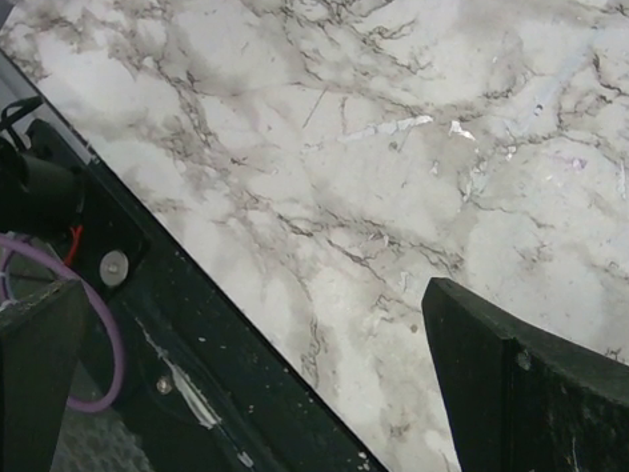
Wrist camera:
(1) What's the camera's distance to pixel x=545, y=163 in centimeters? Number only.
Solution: 31.4
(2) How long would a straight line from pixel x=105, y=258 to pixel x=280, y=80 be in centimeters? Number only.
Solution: 19.4
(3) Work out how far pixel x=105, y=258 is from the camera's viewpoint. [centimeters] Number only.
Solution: 44.7
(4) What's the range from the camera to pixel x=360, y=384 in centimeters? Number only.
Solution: 34.3
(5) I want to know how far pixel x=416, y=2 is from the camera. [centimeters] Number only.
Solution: 36.3
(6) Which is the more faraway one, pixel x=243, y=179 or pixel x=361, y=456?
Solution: pixel x=243, y=179
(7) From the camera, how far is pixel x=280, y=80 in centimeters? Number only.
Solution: 40.4
